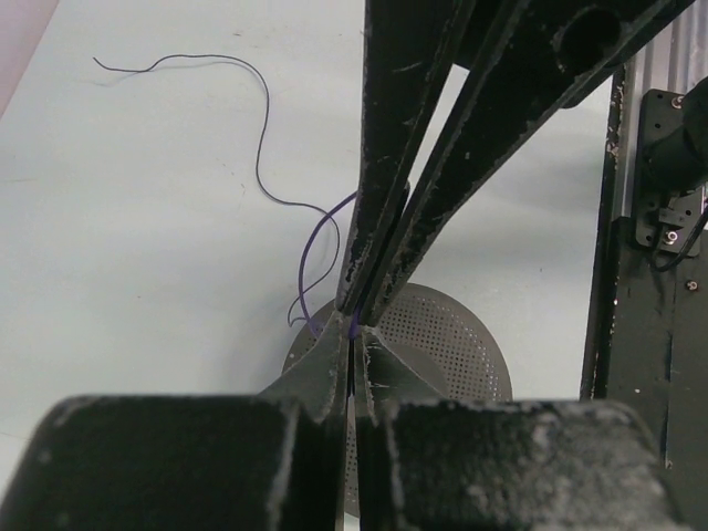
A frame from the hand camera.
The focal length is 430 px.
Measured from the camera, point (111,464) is 0.032 metres away.
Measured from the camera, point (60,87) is 0.526 metres away.
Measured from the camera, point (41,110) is 0.517 metres away.
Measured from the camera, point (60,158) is 0.500 metres away.
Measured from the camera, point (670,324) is 0.448 metres away.
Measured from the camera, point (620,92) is 0.531 metres away.
